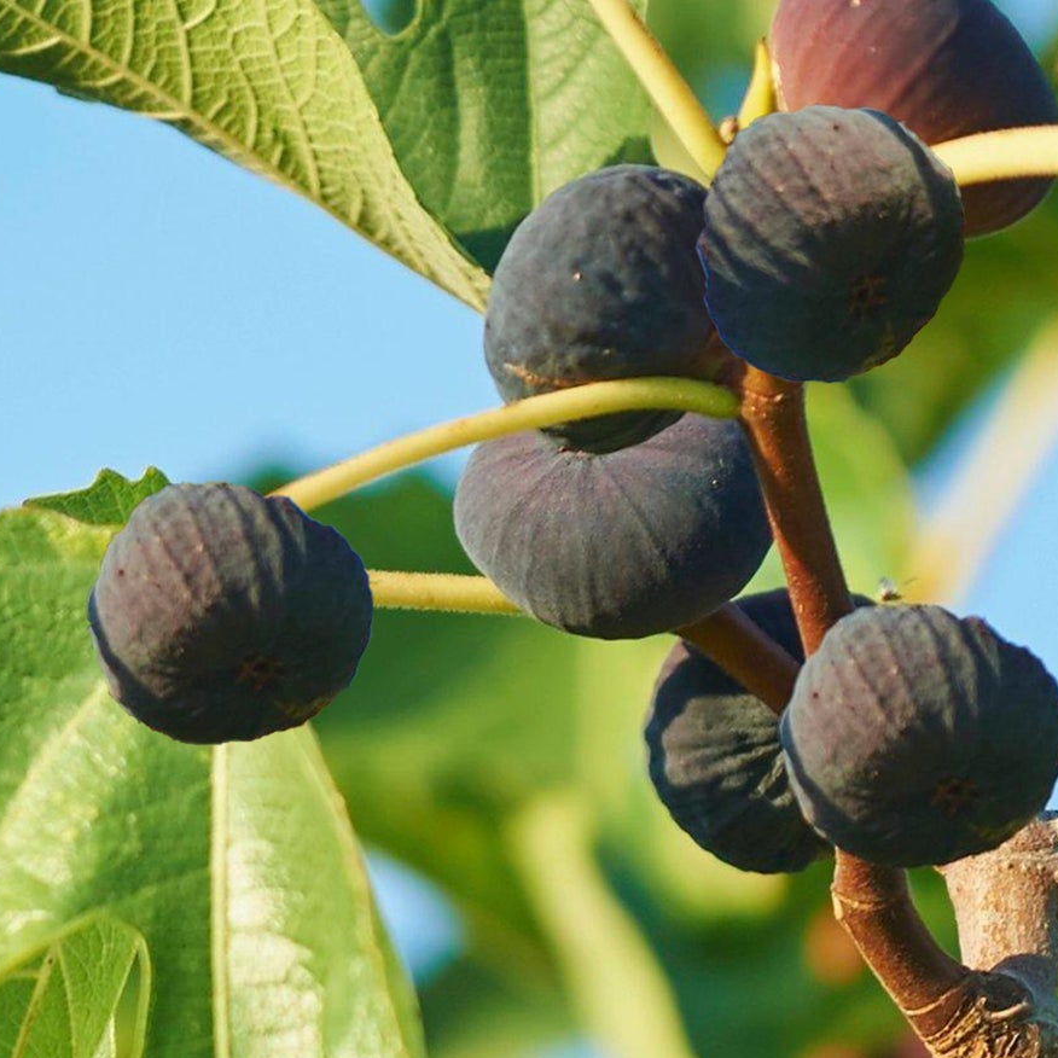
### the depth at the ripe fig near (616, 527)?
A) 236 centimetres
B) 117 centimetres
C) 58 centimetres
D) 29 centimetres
C

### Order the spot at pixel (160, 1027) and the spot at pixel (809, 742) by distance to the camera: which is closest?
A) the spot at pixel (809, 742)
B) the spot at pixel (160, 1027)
A

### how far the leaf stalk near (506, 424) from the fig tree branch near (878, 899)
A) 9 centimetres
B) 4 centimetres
A

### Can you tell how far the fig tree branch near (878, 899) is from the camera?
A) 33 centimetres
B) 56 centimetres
B

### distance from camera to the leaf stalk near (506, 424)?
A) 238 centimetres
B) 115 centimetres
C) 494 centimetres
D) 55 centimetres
D

